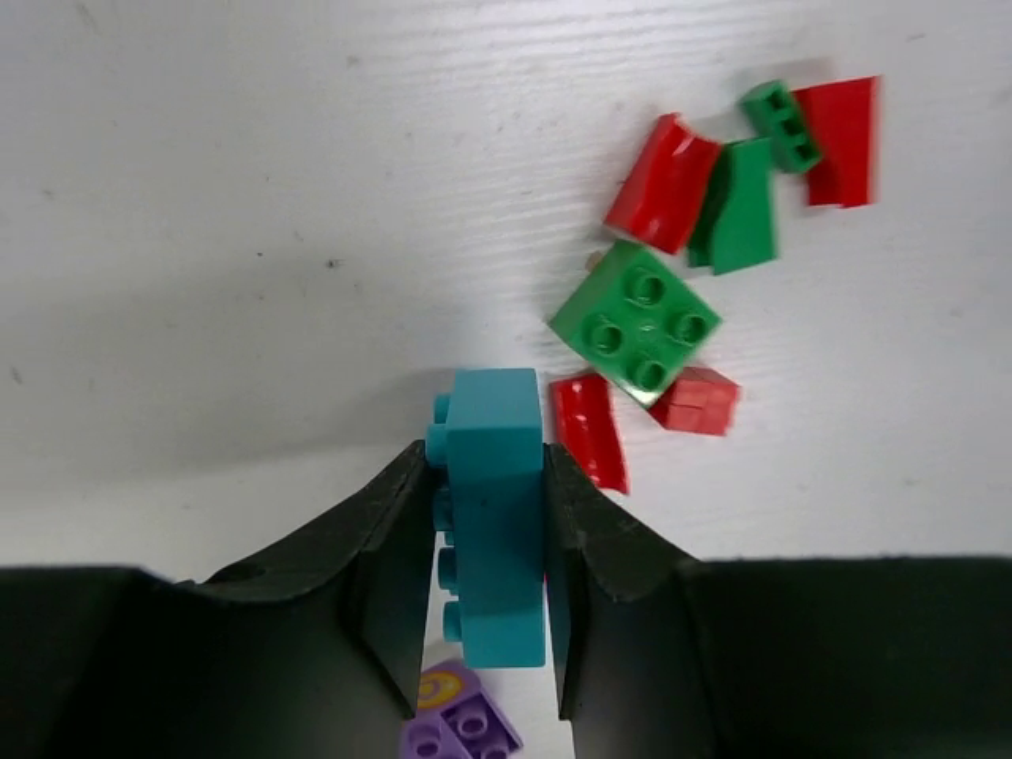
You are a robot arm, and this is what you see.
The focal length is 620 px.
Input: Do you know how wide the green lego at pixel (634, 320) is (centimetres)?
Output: 3.4cm wide.
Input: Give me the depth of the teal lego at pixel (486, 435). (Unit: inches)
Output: Close to 4.8in.
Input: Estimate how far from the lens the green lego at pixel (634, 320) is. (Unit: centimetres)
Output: Depth: 15.9cm.
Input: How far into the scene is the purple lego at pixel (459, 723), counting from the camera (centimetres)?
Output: Approximately 19.3cm.
